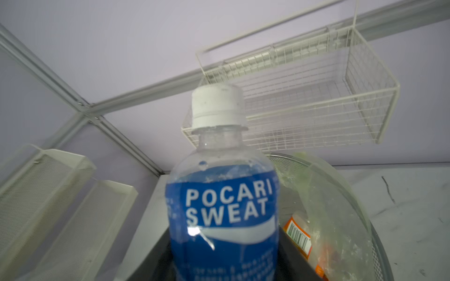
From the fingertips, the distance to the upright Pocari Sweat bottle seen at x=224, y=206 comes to 4 centimetres.
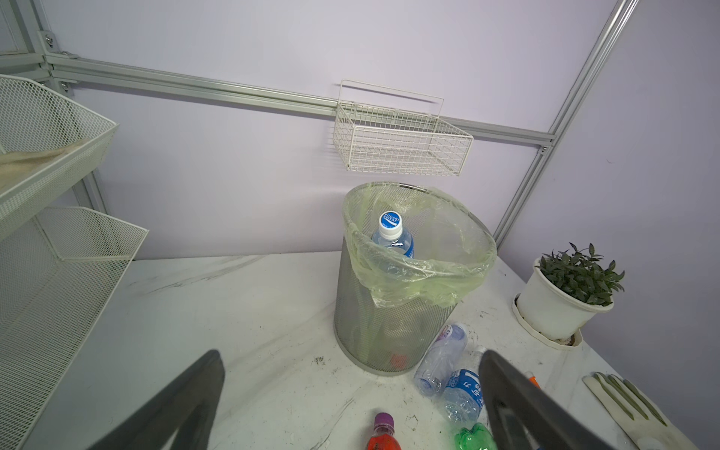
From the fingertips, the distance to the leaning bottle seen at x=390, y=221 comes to 25 centimetres.
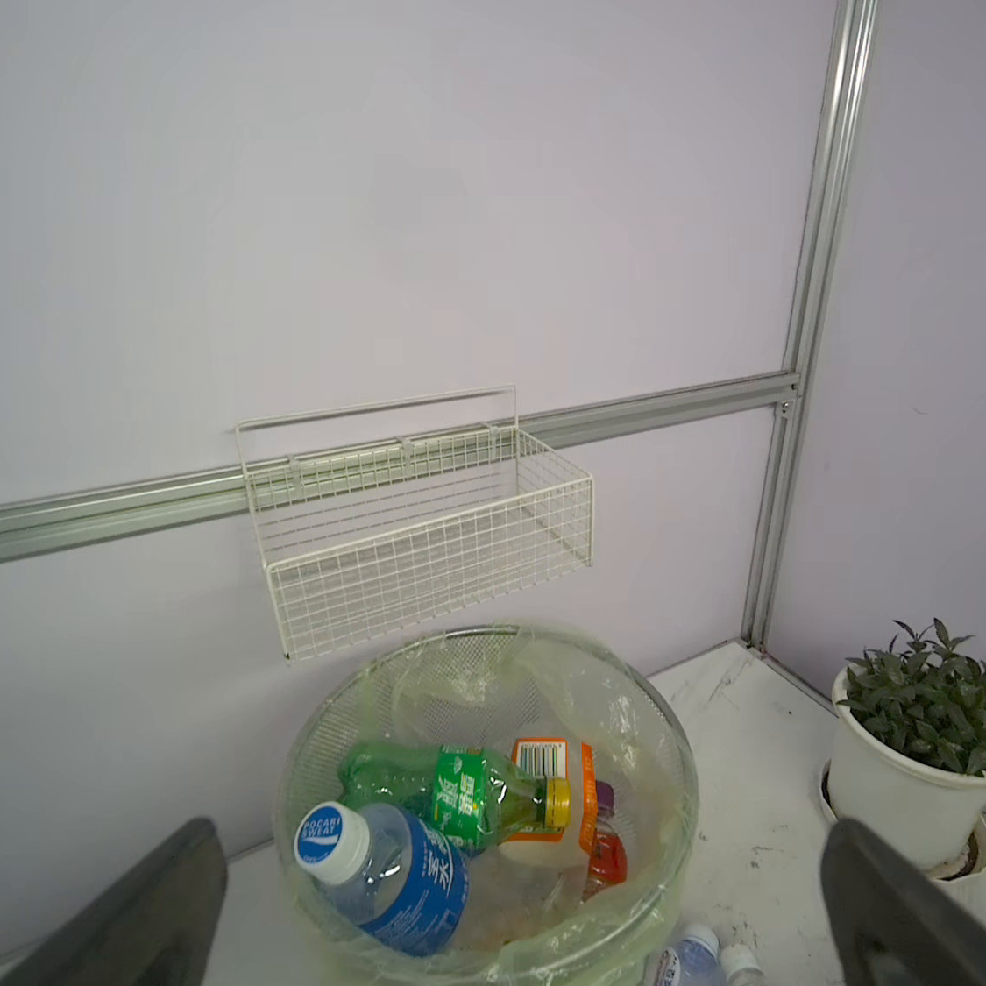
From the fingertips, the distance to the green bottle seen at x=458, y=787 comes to 32 centimetres.
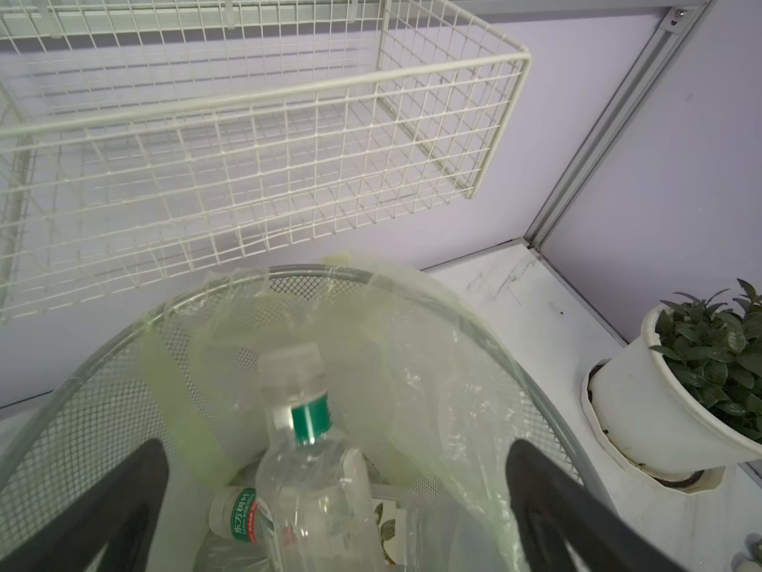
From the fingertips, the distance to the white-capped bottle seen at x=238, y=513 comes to 30 centimetres.
